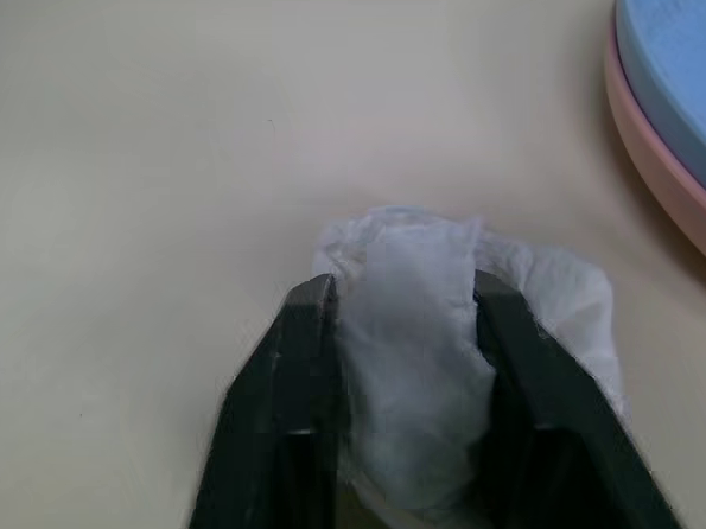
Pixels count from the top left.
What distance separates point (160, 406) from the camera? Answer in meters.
0.101 meters

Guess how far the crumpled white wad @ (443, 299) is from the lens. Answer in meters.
0.069 meters

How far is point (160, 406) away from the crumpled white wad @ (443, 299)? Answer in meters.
0.069 meters

